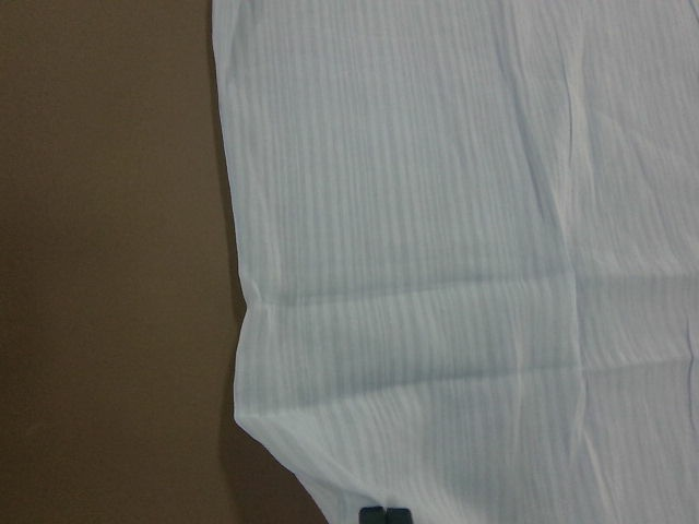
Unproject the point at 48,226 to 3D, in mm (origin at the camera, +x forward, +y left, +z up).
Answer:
(218, 130, 17)

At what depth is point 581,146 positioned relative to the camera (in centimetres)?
25.6

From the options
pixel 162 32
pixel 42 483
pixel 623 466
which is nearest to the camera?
pixel 42 483

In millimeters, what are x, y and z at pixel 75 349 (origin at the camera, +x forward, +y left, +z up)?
(207, 112, -35)

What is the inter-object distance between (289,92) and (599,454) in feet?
0.714

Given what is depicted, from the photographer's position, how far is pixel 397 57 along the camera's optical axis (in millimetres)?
256

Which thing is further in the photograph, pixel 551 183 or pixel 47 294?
pixel 551 183

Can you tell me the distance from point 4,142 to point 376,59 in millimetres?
176

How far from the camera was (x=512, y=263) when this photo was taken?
0.238 metres

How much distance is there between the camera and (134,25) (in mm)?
246

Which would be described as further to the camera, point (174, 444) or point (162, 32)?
point (162, 32)

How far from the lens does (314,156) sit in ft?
0.785

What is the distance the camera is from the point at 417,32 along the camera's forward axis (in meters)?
0.260

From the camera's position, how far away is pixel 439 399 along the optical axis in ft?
0.719

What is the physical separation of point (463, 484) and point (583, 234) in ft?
0.424

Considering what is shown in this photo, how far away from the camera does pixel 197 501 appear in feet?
0.653

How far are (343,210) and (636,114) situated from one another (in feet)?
0.539

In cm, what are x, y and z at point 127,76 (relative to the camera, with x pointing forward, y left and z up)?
(23.9, 10.5, 8.9)

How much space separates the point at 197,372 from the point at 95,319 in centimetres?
4.8

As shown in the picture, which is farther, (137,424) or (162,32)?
(162,32)

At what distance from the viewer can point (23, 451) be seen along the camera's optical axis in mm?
196

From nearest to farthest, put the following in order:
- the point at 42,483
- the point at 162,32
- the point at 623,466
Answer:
1. the point at 42,483
2. the point at 623,466
3. the point at 162,32
